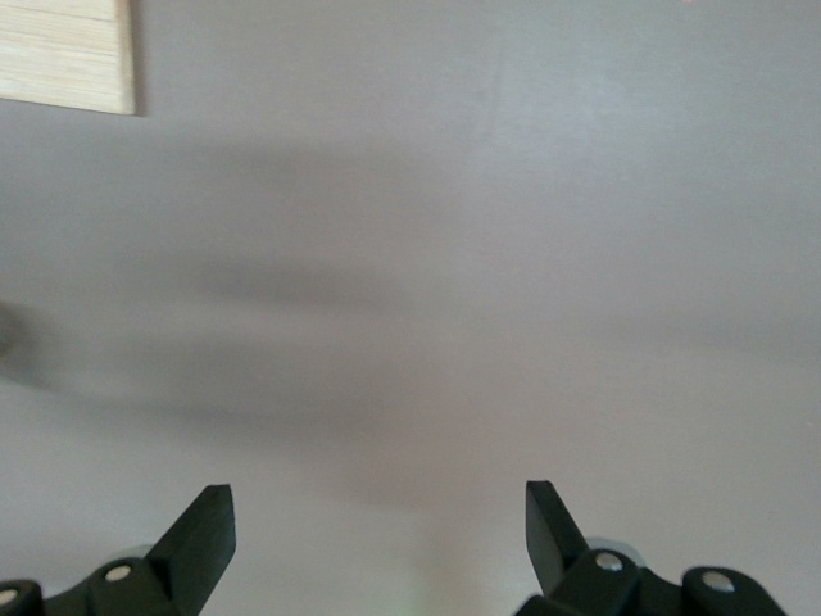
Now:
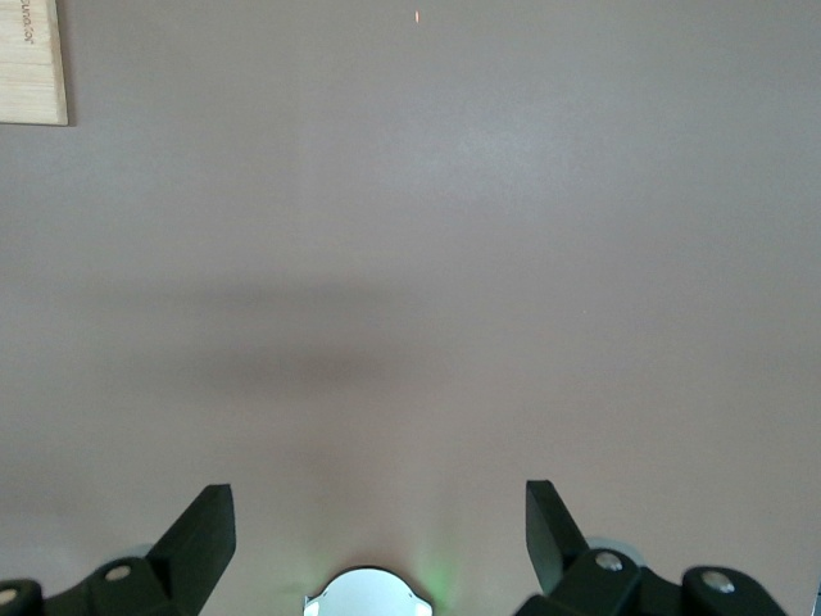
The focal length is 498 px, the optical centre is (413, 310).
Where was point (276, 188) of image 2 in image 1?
[433, 230]
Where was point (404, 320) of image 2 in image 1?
[578, 413]
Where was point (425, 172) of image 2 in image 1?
[650, 228]
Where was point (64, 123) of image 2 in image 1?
[130, 112]
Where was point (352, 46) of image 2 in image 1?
[582, 30]
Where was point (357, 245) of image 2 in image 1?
[534, 317]
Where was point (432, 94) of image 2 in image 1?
[688, 115]
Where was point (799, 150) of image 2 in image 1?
out of view
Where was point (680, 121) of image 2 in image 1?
out of view
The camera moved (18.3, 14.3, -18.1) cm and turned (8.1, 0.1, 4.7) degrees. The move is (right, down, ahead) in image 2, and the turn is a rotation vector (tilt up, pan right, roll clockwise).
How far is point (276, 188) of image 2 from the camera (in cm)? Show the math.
In image 1: (433, 230)
Lens distortion: small
Corrected for the turn = (433, 230) rotated by (-8.1, -0.1, -4.7) degrees = (428, 300)
Parallax in x = 428 - 276 = 152 px
Pixels from centre = 428 - 413 = 15 px
Depth = (focal length · move right - pixels from centre · move ahead) / parallax = (498 · 18.3 - 15 · (-18.1)) / 152 = (9113.4 - (-271.5)) / 152 = 9384.9 / 152 = 61.7 cm
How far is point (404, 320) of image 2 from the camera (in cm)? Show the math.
In image 1: (578, 413)
Lens distortion: small
Corrected for the turn = (578, 413) rotated by (-8.1, -0.1, -4.7) degrees = (595, 474)
Parallax in x = 595 - 404 = 191 px
Pixels from centre = 595 - 413 = 182 px
Depth = (focal length · move right - pixels from centre · move ahead) / parallax = (498 · 18.3 - 182 · (-18.1)) / 191 = (9113.4 - (-3294.2)) / 191 = 12407.6 / 191 = 65.0 cm
